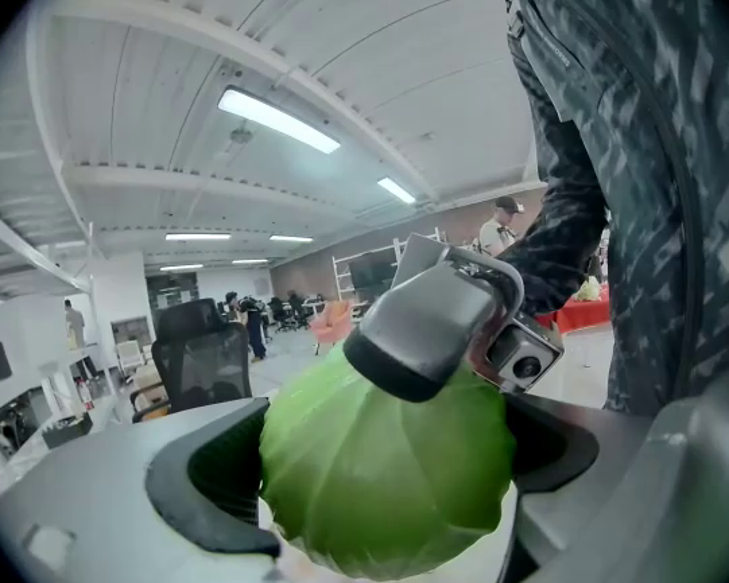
Range to point 469,173, in m? Number only.

3.36

depth from camera for point 196,307
Report lengths in m. Number only.

0.87

how far away is point 446,194 from the camera in this shot
Report lengths in m. Number only.

4.35

